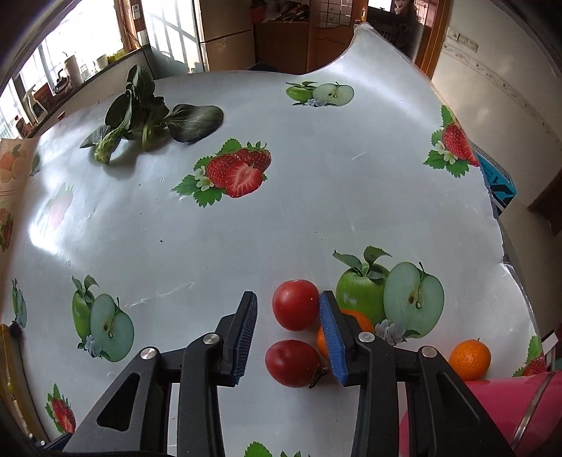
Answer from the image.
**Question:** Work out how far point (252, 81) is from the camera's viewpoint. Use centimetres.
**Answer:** 24.6

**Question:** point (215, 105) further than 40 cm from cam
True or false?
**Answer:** false

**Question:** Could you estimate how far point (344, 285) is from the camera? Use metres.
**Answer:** 0.148

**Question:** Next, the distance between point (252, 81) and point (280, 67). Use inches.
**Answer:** 65.5

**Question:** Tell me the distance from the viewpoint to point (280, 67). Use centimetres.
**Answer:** 136.8

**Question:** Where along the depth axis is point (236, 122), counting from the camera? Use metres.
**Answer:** 0.212

